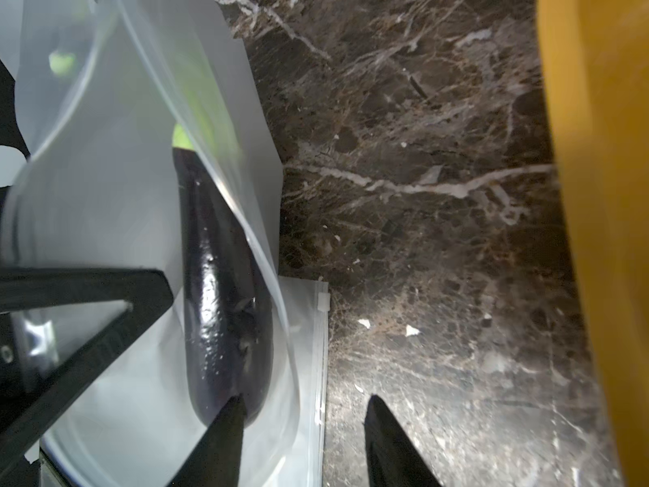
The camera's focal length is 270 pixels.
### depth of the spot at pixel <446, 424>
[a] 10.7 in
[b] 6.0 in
[b]

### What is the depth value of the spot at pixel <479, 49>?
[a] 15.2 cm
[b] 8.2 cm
[a]

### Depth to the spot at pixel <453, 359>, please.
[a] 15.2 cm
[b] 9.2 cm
[a]

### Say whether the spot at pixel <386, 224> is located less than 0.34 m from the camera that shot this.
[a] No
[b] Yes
[b]

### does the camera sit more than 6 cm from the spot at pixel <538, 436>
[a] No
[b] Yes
[b]

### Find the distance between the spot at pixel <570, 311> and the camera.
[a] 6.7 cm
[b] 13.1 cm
[b]

